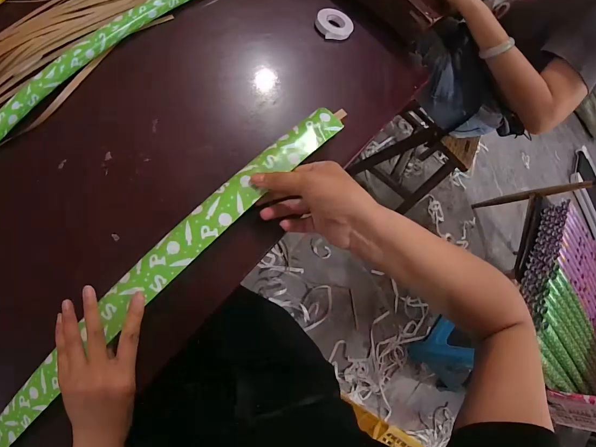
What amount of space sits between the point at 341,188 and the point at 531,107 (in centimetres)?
39.6

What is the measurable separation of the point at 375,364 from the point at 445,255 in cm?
105.1

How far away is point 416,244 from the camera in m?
0.285

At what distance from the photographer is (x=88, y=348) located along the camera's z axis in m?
0.234

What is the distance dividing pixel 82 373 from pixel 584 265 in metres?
1.452

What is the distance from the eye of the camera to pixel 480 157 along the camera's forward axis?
1.582 metres

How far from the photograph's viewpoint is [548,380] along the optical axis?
2.343ft

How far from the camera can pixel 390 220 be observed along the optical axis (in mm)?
285

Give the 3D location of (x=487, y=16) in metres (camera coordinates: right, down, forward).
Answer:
(0.297, -0.328, 0.380)

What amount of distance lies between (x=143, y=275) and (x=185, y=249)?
4.7cm

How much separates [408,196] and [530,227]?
0.514 m

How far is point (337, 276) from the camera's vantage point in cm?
121.4

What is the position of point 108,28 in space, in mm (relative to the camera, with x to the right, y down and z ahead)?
(-226, -242, 302)

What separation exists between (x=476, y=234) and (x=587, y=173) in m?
1.642

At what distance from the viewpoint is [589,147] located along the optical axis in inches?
85.17

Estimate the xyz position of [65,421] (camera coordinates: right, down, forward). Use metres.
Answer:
(-0.221, 0.185, 0.213)

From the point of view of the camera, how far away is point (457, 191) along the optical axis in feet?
4.747

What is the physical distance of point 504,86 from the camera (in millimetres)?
430
